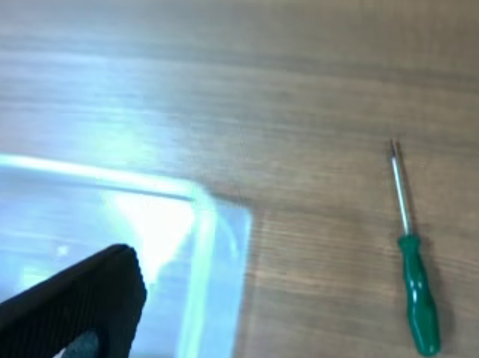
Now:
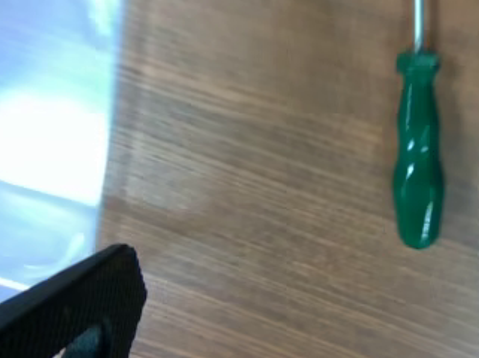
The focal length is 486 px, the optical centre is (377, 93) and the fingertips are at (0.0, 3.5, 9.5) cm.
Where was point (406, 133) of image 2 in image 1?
[408, 279]
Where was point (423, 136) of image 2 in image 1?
[418, 278]
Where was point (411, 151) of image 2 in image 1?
[413, 287]
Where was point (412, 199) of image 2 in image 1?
[419, 320]
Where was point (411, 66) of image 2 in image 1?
[405, 243]
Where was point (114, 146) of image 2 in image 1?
[238, 328]
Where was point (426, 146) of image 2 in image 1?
[421, 284]
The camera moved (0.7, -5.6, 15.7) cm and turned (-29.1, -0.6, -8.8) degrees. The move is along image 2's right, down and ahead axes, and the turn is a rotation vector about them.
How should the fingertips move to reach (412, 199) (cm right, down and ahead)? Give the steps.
In image 1: (419, 320)
Lens distortion: small
With the camera's turn undone = (419, 320) rotated by (29.1, 0.6, 8.8) degrees = (406, 63)
Shift in y = 63 − 199 = -136 px
Pixels from centre = 63 − 93 = -30 px
Depth = (focal length × move down − pixels from centre × move ahead) / shift = (486 × (-5.6) − (-30) × 15.7) / (-136) = (-2721.6 − (-471)) / (-136) = -2250.6 / (-136) = 16.5 cm
Right of the camera = (x − centre x) × depth / focal length = (412 − 377) × 16.5 / 486 = 1.2 cm
Down from the camera = (y − centre y) × depth / focal length = (199 − 93) × 16.5 / 486 = 3.6 cm
From the fingertips = (right, down, depth) − fingertips = (1.2, 3.6, 16.5) − (0.0, 3.5, 9.5) = (1.2, 0.1, 7.0) cm
Is that point where the fingertips would close? no
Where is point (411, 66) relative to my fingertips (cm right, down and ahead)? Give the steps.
In image 1: (405, 243)
Lens distortion: small
With the camera's turn undone = (405, 243) rotated by (29.1, 0.6, 8.8) degrees = (406, -6)
Shift in y = -6 − 66 = -72 px
Pixels from centre = -6 − 93 = -99 px
Depth = (focal length × move down − pixels from centre × move ahead) / shift = (486 × (-5.6) − (-99) × 15.7) / (-72) = (-2721.6 − (-1554.3)) / (-72) = -1167.3 / (-72) = 16.2 cm
Right of the camera = (x − centre x) × depth / focal length = (411 − 377) × 16.2 / 486 = 1.1 cm
Down from the camera = (y − centre y) × depth / focal length = (66 − 93) × 16.2 / 486 = -0.9 cm
From the fingertips = (right, down, depth) − fingertips = (1.1, -0.9, 16.2) − (0.0, 3.5, 9.5) = (1.1, -4.4, 6.7) cm
Is that point where the fingertips would close? no
